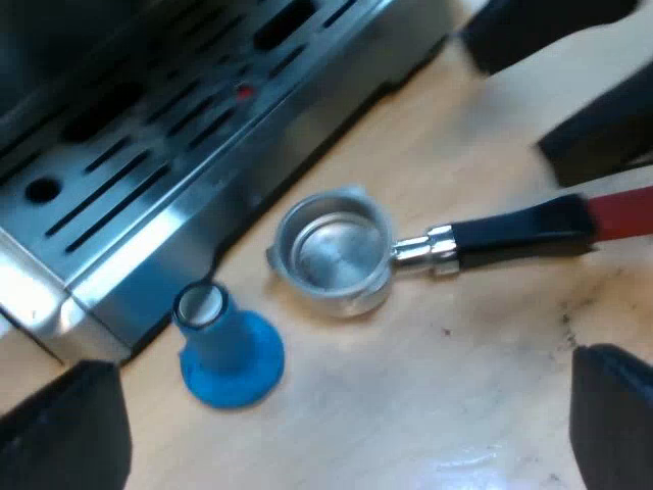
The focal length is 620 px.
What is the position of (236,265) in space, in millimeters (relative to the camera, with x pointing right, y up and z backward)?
(-55, -3, -346)

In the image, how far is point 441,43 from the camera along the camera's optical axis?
418 mm

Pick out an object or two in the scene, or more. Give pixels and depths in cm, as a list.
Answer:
- blue tamper (230, 352): 27.4 cm
- wooden table (429, 408): 29.6 cm
- espresso machine (184, 133): 32.4 cm
- dark handle (520, 230): 31.2 cm
- metal holder (338, 249): 32.2 cm

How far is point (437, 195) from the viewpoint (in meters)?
0.36

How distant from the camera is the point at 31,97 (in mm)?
344

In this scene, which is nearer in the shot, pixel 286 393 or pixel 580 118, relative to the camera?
pixel 580 118

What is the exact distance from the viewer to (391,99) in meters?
0.40

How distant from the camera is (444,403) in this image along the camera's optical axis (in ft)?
0.97

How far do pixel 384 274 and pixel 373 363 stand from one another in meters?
0.05

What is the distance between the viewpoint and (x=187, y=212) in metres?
0.30

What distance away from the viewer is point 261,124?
1.067ft

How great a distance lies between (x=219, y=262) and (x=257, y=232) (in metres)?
0.03

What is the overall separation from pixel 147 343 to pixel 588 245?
23.1 centimetres

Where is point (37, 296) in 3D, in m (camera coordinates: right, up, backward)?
(-0.134, -0.016, -0.281)

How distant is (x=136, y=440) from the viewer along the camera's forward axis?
299mm

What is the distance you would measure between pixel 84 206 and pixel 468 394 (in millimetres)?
207

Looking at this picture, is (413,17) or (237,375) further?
(413,17)

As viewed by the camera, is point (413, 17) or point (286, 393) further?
point (413, 17)
